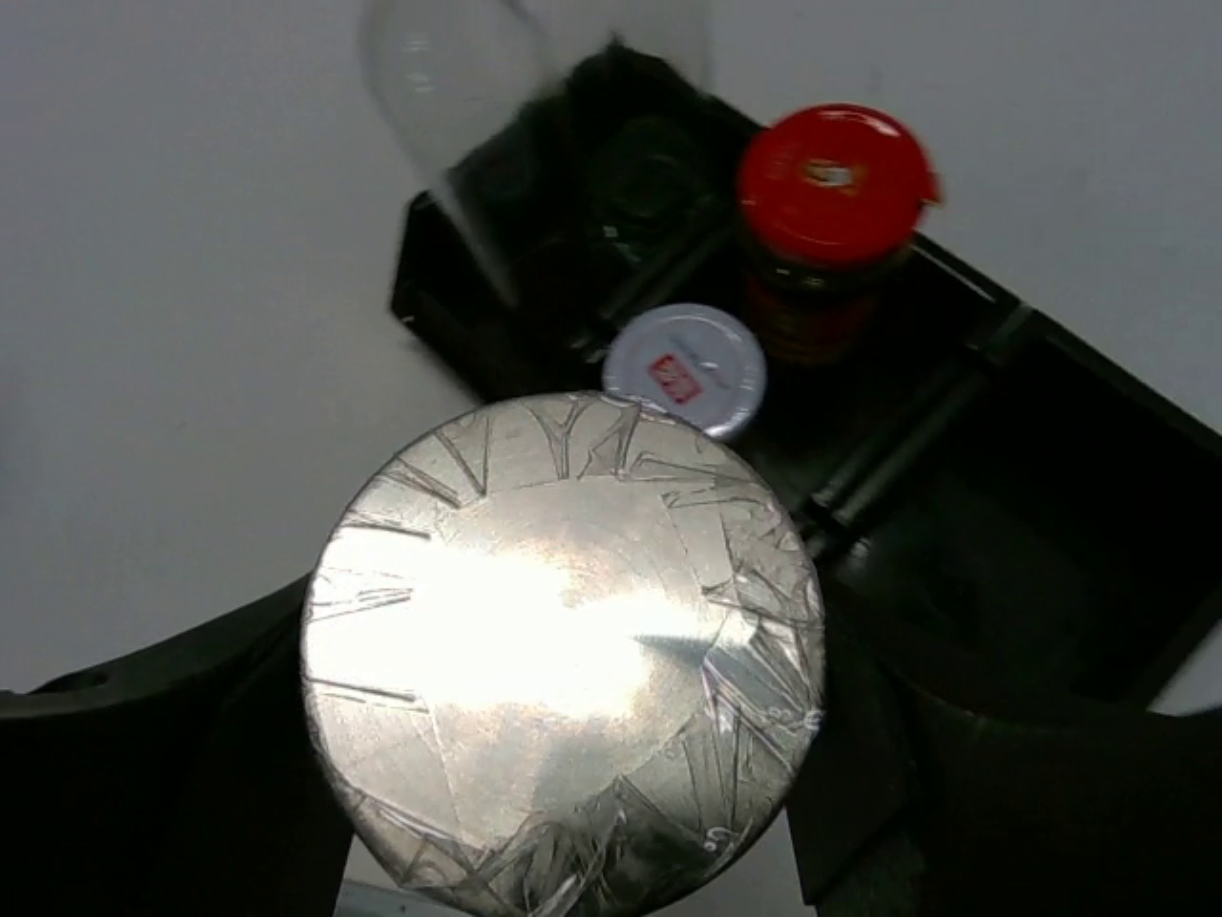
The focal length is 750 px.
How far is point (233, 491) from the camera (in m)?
0.405
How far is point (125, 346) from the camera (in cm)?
44.7
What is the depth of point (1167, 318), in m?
0.366
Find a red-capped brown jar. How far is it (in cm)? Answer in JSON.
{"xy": [837, 182], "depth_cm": 25.3}
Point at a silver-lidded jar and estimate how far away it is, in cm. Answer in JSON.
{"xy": [562, 631], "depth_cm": 9.1}
